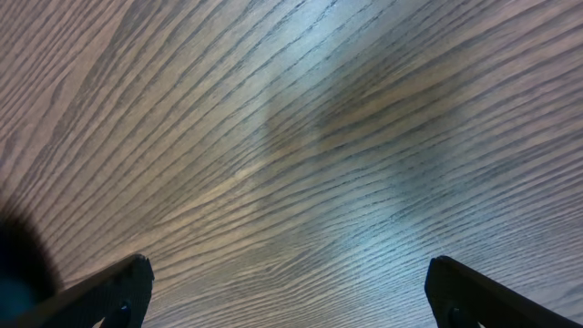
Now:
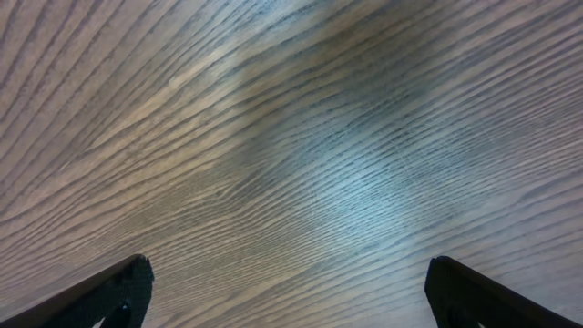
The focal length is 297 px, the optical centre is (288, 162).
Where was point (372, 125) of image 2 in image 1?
[413, 217]
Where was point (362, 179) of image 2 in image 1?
[403, 265]
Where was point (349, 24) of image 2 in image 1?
[393, 135]
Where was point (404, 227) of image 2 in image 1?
hidden
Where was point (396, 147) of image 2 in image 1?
[436, 237]
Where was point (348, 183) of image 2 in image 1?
[390, 268]
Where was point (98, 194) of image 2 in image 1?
[159, 262]
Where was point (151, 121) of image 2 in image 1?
[216, 204]
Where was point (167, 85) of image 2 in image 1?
[233, 175]
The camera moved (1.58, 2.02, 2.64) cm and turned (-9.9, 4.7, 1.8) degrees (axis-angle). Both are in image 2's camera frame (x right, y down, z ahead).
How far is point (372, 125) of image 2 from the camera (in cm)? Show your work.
Match in image 1: (413, 217)
Lens distortion: small
With the camera's turn undone = (413, 217) rotated by (9.9, -4.7, -1.8) degrees = (384, 161)
Shift in y = 161 - 125 = 36 px
Pixels from centre = 161 - 162 = -1 px
Depth = (focal length × move down - pixels from centre × move ahead) / shift = (297 × 2.02 - (-1) × 2.64) / 36 = (599.94 - (-2.64)) / 36 = 602.58 / 36 = 16.7 cm
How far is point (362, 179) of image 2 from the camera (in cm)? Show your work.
Match in image 1: (403, 265)
Lens distortion: small
With the camera's turn undone = (403, 265) rotated by (9.9, -4.7, -1.8) degrees = (374, 205)
Shift in y = 205 - 179 = 26 px
Pixels from centre = 205 - 162 = 43 px
Depth = (focal length × move down - pixels from centre × move ahead) / shift = (297 × 2.02 - 43 × 2.64) / 26 = (599.94 - 113.52) / 26 = 486.42 / 26 = 18.7 cm
